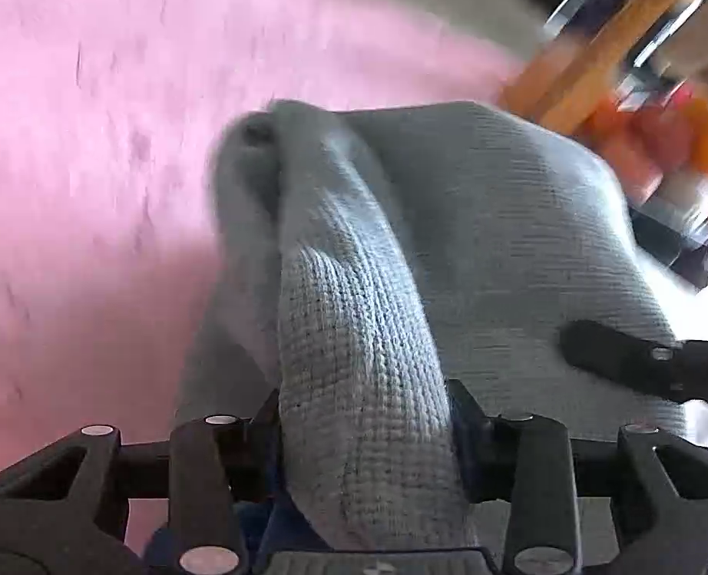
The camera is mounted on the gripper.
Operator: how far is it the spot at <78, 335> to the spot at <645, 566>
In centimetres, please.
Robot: approx. 24.0 cm
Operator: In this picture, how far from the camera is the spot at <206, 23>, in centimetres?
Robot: approx. 40.2 cm
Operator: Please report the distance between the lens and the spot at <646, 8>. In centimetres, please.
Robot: approx. 43.5 cm
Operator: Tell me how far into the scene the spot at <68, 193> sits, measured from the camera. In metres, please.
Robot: approx. 0.271 m
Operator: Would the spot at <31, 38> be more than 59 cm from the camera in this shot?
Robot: no
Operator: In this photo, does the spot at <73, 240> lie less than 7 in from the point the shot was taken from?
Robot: no
